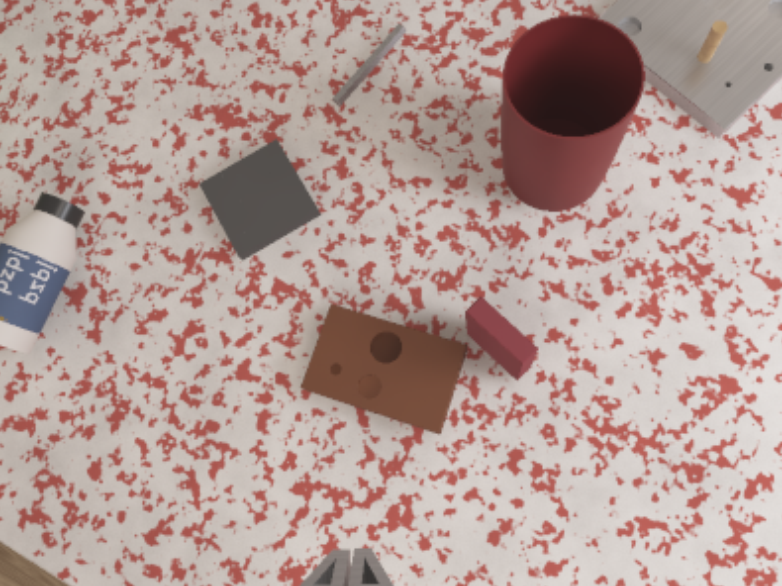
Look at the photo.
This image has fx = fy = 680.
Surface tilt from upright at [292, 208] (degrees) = 89
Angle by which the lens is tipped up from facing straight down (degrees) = 17
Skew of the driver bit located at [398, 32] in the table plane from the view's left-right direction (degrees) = 50
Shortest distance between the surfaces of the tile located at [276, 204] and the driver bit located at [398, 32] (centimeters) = 5.1
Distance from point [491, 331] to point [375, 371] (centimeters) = 9.0
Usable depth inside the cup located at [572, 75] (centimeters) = 10.6
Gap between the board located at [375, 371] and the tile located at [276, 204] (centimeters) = 6.7
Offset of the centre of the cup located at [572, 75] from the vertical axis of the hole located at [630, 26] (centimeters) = 11.3
